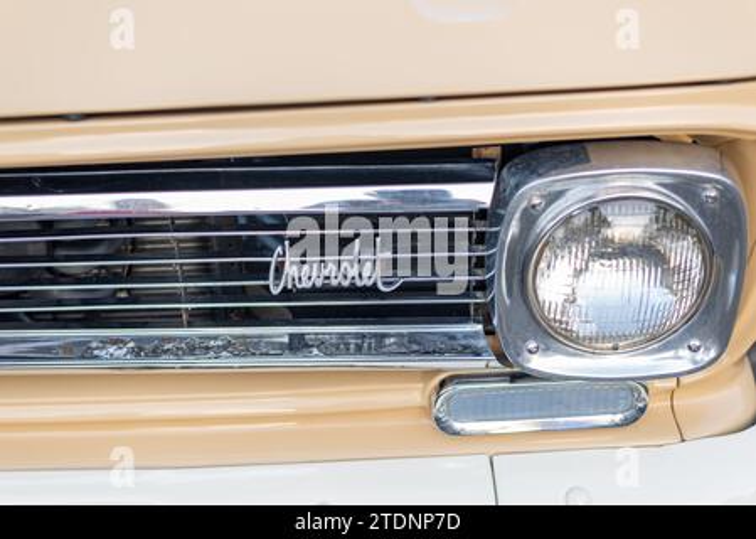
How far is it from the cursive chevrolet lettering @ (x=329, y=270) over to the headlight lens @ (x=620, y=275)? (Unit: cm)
27cm

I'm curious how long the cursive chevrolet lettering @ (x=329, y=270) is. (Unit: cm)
12cm

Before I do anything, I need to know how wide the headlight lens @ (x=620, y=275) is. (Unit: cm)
17cm

